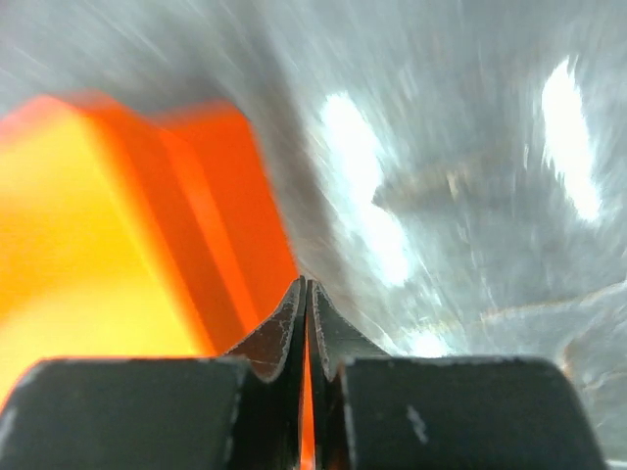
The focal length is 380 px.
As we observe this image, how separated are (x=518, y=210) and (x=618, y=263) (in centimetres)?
4.2

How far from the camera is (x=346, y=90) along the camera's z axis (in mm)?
160

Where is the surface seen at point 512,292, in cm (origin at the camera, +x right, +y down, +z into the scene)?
(8.9, 2.5, 16.8)

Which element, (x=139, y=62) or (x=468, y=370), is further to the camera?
(x=139, y=62)

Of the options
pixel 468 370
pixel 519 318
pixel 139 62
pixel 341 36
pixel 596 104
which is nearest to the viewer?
pixel 468 370

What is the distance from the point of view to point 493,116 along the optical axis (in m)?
0.142

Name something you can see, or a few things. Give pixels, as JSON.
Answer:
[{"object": "orange box", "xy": [118, 225]}]

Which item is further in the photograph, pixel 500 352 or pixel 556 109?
pixel 500 352

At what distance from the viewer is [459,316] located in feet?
0.604

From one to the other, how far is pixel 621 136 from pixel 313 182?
0.119m

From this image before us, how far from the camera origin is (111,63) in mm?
205

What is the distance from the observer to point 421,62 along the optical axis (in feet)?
0.472

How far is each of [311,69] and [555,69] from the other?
9.1 cm

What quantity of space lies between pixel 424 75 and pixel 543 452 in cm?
14.0

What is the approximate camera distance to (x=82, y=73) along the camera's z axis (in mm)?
216

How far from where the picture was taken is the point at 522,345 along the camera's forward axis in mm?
177

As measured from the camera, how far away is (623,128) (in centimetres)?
12.7

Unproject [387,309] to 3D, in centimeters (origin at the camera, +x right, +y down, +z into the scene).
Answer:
(3.9, 3.8, 20.0)
